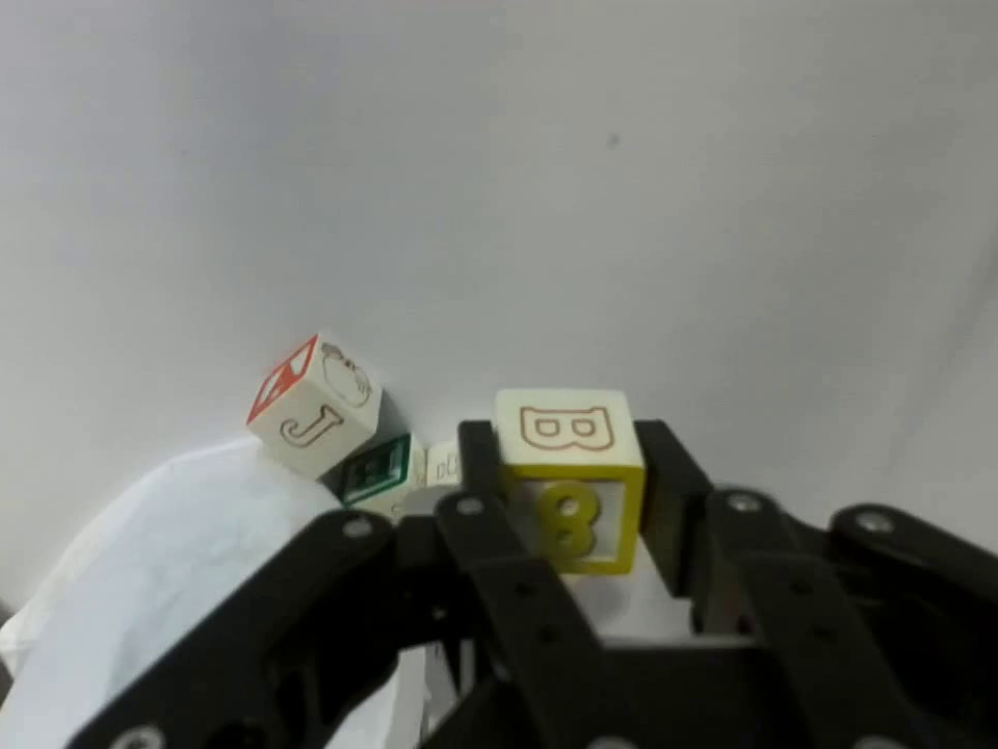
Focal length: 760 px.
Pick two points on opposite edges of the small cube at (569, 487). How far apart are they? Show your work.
Real span ≈ 4.0 cm
Edges: (569, 389), (569, 573)
Apparent span = 573 − 389 = 184 px
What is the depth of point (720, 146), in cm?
21.7
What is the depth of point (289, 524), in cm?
23.0
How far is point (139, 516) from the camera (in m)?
0.24
